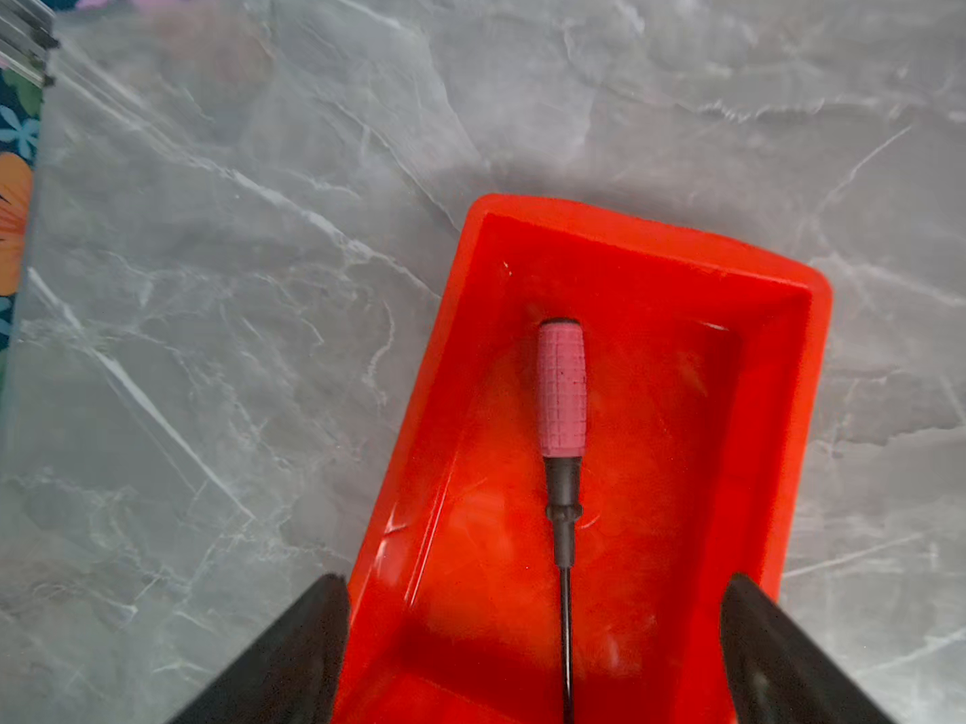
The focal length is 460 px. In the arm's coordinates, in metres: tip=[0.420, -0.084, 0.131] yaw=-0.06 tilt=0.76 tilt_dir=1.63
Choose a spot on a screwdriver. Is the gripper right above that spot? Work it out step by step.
Screwdriver: pixel (561, 423)
Where the gripper would land: (570, 538)
Error right in the picture ≈ -0.003 m
Error up in the picture ≈ 0.043 m
Picture right, in the arm's axes = (cos(yaw), sin(yaw)) = (cos(-0.06), sin(-0.06)) = (0.998, -0.060)
Picture up, in the arm's axes = (-sin(yaw), cos(yaw)) = (0.060, 0.998)
Move = error right * picture right + error up * picture up = -0.003 * (0.998, -0.060) + 0.043 * (0.060, 0.998) = (0.000, 0.043) m
Goal = tip + move = (0.420, -0.084) + (0.000, 0.043) = (0.420, -0.041) m
Length of the move = sqrt(0.000^2 + 0.043^2) = 0.043 m
Lined up (within 0.02 m)? 0.043 >= 0.02, so no
